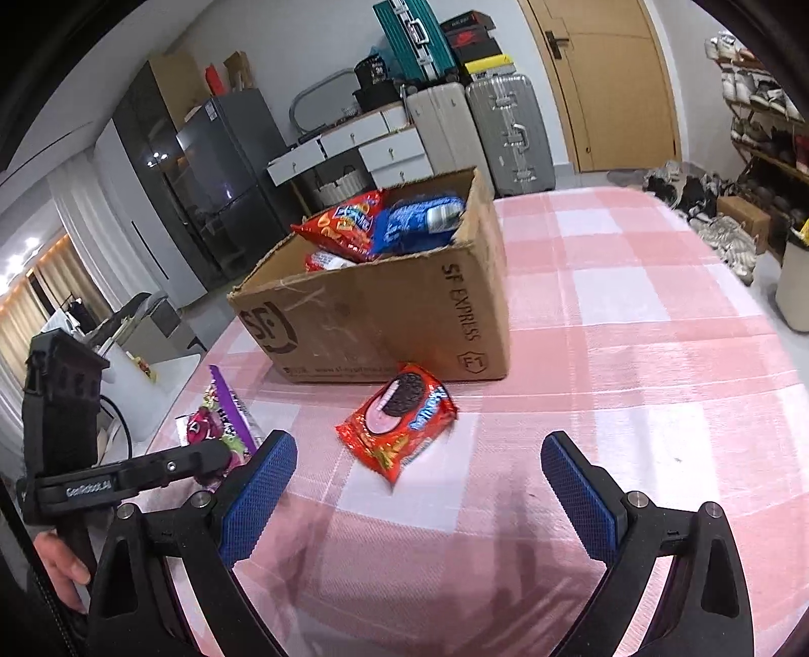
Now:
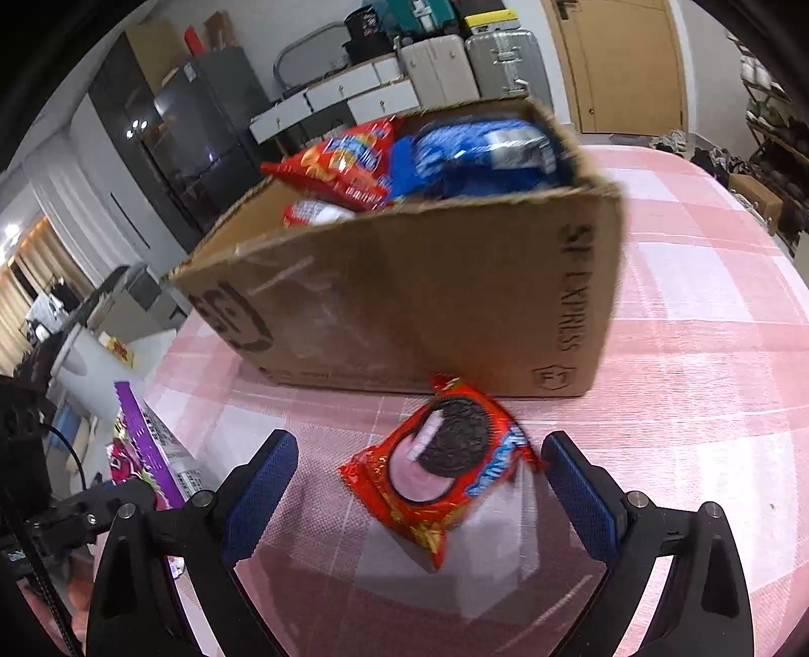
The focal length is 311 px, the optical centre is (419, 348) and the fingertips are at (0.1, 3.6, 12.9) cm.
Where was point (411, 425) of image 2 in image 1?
[380, 391]
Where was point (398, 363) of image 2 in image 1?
[376, 355]
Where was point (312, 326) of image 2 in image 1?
[323, 331]
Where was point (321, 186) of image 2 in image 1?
[331, 242]
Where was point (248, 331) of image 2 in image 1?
[281, 337]
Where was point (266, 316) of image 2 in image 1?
[294, 325]
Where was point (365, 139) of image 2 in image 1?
[361, 207]
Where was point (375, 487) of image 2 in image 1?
[358, 434]
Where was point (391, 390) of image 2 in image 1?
[374, 380]
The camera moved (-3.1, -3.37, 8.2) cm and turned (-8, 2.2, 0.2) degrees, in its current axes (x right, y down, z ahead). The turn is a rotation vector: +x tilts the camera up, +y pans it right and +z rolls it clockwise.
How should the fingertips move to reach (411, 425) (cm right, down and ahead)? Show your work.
Match in image 1: (380, 391)
Lens distortion: small
Without the rotation = (380, 391) rotated by (8, -2.2, -0.2) degrees = (368, 348)
Parallax in y = 348 - 425 = -77 px
Pixels from centre = 348 - 348 = 0 px
Depth = (focal length * move down - pixels from centre * move ahead) / parallax = (311 * (-3.37) - 0 * 8.2) / (-77) = (-1048.07 - 0) / (-77) = -1048.07 / (-77) = 13.6 cm
Right of the camera = (x - centre x) * depth / focal length = (411 - 419) * 13.6 / 311 = -0.3 cm
Down from the camera = (y - centre y) * depth / focal length = (425 - 348) * 13.6 / 311 = 3.4 cm
From the fingertips = (right, down, depth) - fingertips = (-0.3, 3.4, 13.6) - (0.1, 3.6, 12.9) = (-0.4, -0.2, 0.7) cm
Would closing now pinch that exact spot? maybe
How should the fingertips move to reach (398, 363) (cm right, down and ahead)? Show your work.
Match in image 1: (376, 355)
Lens distortion: small
Without the rotation = (376, 355) rotated by (8, -2.2, -0.2) degrees = (363, 311)
Parallax in y = 311 - 363 = -52 px
Pixels from centre = 311 - 348 = -37 px
Depth = (focal length * move down - pixels from centre * move ahead) / parallax = (311 * (-3.37) - (-37) * 8.2) / (-52) = (-1048.07 - (-303.4)) / (-52) = -744.67 / (-52) = 14.3 cm
Right of the camera = (x - centre x) * depth / focal length = (398 - 419) * 14.3 / 311 = -1.0 cm
Down from the camera = (y - centre y) * depth / focal length = (363 - 348) * 14.3 / 311 = 0.7 cm
From the fingertips = (right, down, depth) - fingertips = (-1.0, 0.7, 14.3) - (0.1, 3.6, 12.9) = (-1.1, -2.9, 1.4) cm
Would closing now pinch that exact spot? no
